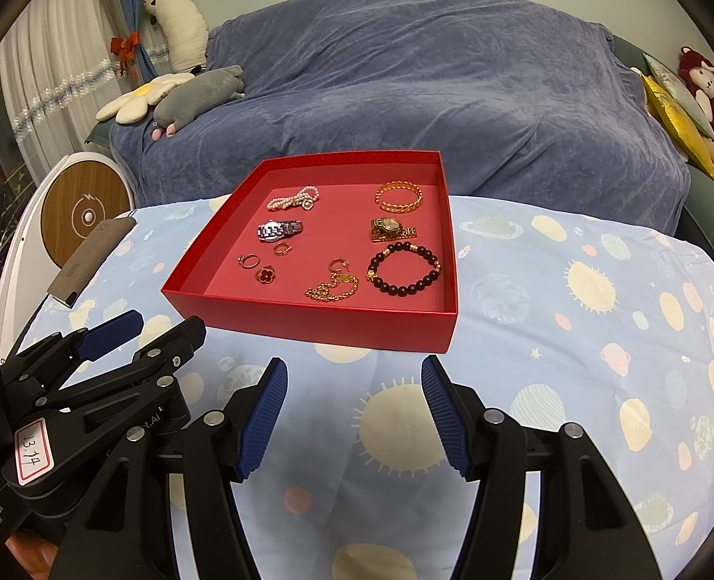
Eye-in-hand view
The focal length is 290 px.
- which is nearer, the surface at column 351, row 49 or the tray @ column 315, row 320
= tray @ column 315, row 320
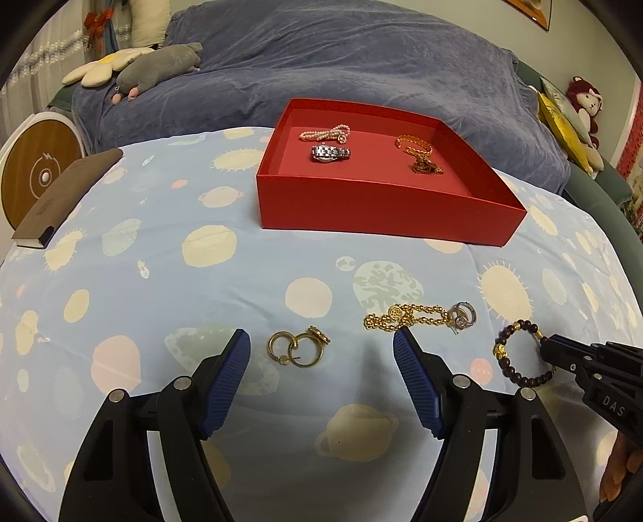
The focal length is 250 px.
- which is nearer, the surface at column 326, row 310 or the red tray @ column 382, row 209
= surface at column 326, row 310
